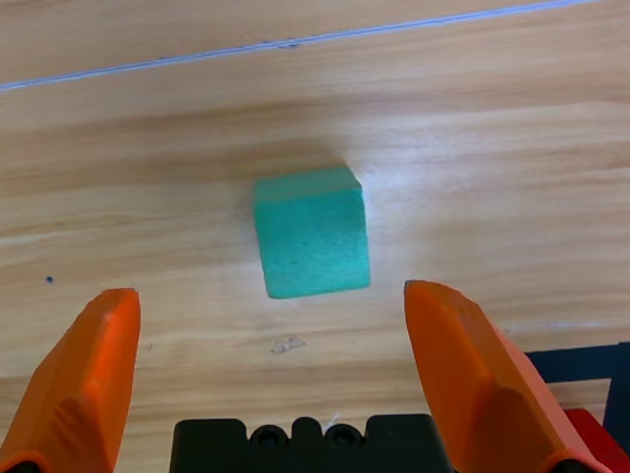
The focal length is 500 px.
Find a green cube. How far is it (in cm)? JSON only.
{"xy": [309, 213], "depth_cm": 18.2}
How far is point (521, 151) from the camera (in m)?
0.207
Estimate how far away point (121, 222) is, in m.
0.231
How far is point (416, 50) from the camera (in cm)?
19.4
